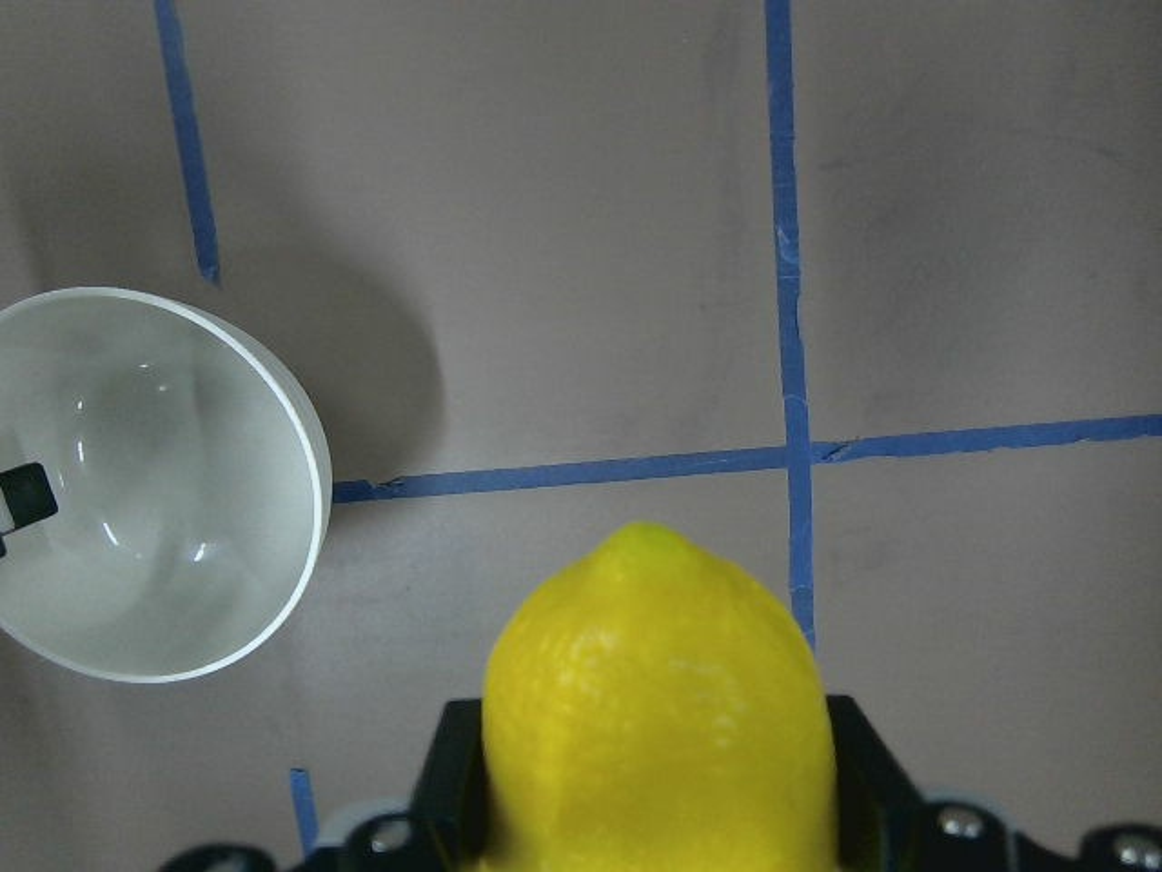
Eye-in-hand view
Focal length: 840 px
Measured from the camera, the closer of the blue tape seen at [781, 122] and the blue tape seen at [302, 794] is the blue tape seen at [781, 122].
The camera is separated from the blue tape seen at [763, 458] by 368 mm.
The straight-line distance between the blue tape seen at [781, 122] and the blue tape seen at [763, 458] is 139 mm.
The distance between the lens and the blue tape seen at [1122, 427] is 360 mm.
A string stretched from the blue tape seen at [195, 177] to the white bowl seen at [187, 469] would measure 128 mm.
